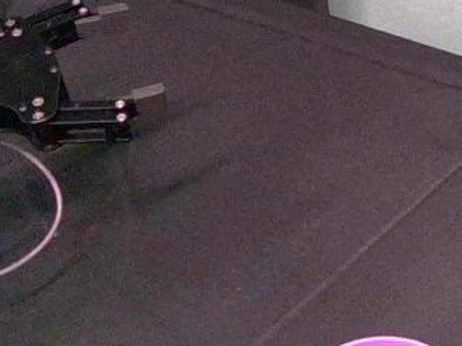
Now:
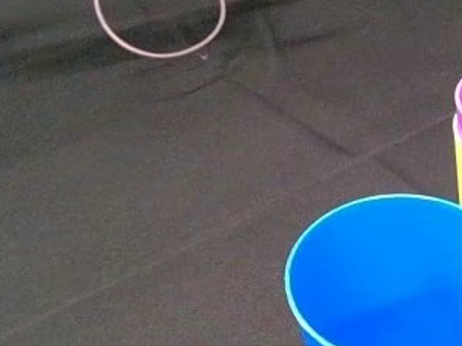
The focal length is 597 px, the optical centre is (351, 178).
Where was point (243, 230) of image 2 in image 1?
out of view
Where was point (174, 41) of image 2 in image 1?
[21, 209]
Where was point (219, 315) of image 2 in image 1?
out of view
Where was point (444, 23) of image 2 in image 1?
[315, 145]
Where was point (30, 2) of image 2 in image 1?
out of view
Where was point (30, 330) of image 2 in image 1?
out of view
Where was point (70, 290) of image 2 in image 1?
out of view
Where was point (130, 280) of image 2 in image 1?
out of view
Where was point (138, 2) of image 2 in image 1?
out of view
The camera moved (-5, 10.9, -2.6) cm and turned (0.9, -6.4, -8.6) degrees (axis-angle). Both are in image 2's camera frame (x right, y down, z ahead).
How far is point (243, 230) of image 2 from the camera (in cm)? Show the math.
Same point in image 1: out of view, so can't triangulate
Depth by eye ~ 30.1 cm
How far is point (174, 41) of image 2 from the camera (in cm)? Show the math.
Same point in image 1: (21, 209)
Lens distortion: small
Without the rotation = (21, 209) rotated by (-0.9, 6.4, 8.6) degrees = (101, 174)
Disparity in y = 174 - 41 = 133 px
Pixels from centre = 174 - 178 = -4 px
Depth = (focal length * move down - pixels from centre * move ahead) / disparity = (597 * 10.9 - (-4) * (-2.6)) / 133 = (6507.3 - 10.4) / 133 = 6496.9 / 133 = 48.8 cm
